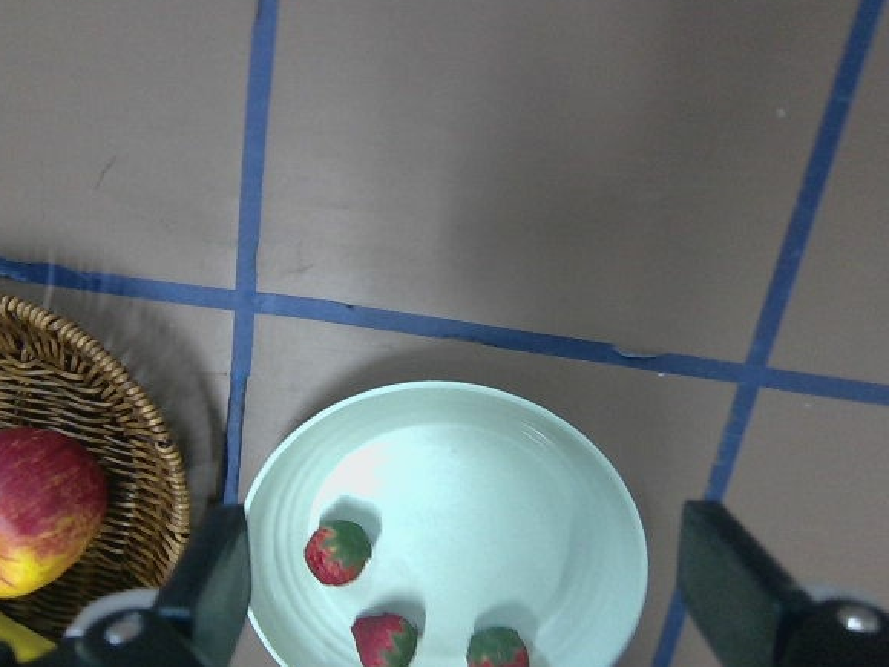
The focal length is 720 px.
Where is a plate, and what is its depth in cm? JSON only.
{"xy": [498, 520], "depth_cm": 35.1}
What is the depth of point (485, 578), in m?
0.362
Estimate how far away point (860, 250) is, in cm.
30.5
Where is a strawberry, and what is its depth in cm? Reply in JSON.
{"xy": [495, 652], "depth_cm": 34.9}
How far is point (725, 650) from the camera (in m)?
0.122
